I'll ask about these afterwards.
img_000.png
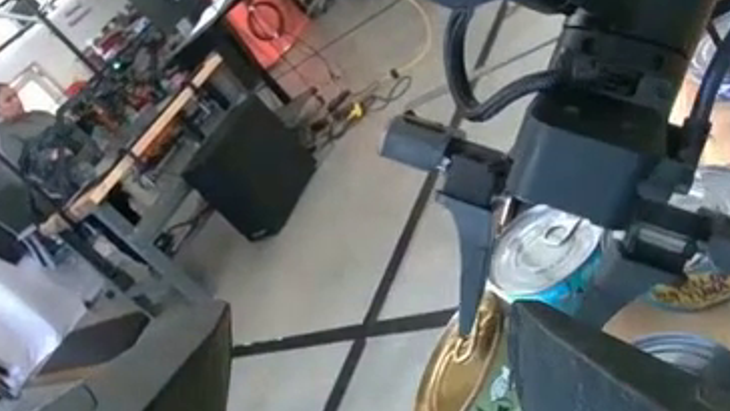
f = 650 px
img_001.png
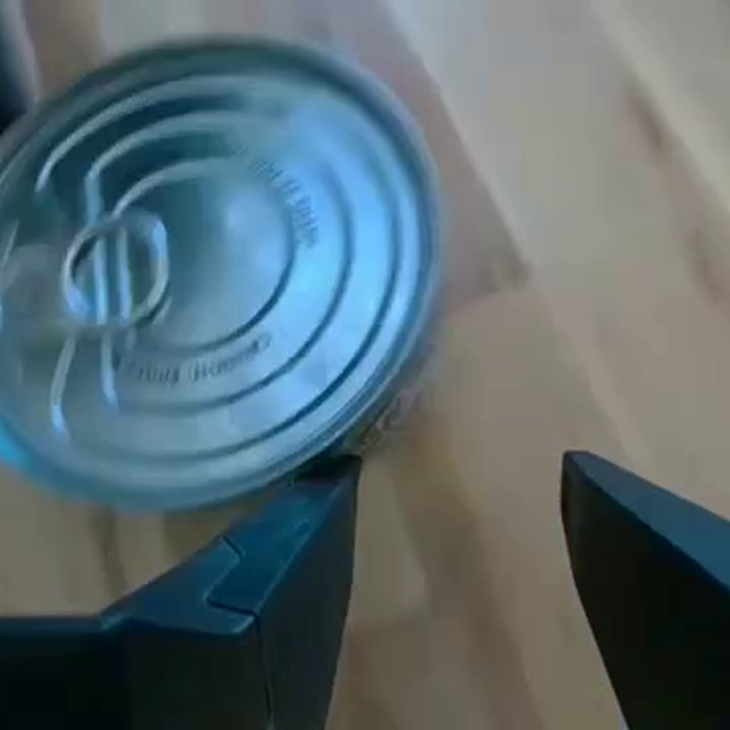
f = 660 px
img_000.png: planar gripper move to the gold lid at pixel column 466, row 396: 6.6cm right and 14.6cm down
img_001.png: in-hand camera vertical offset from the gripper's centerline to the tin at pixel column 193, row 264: 3.3cm up
